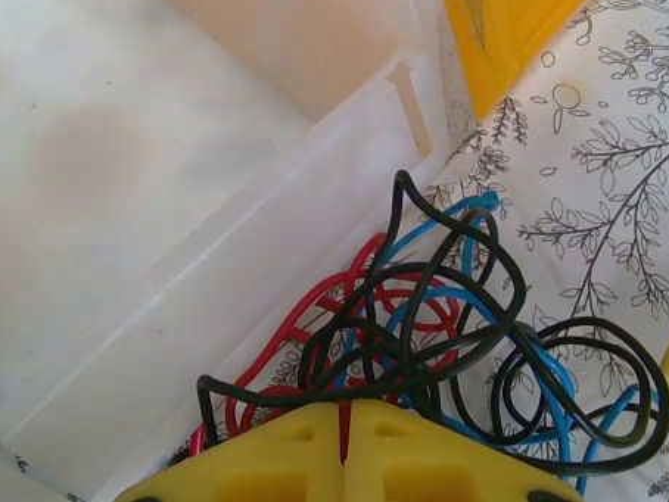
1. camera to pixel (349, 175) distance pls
Estimated at 11.0 centimetres.
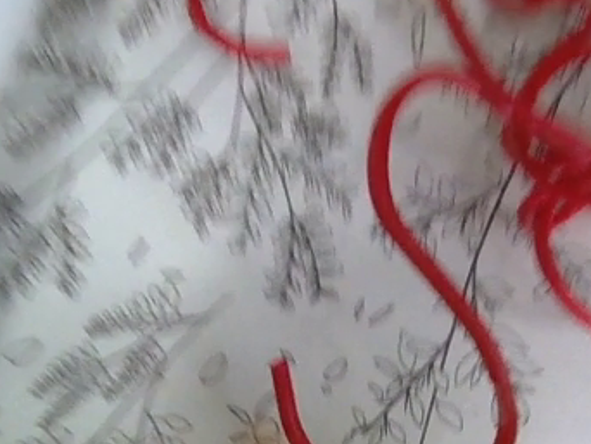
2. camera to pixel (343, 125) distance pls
Estimated at 13.5 centimetres.
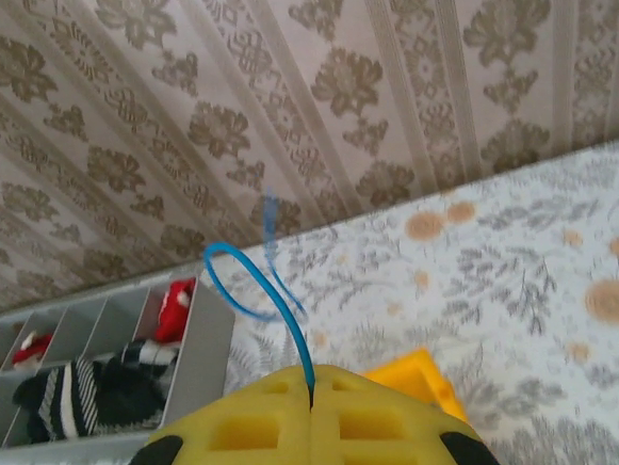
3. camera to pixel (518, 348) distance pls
Estimated at 33.9 centimetres.
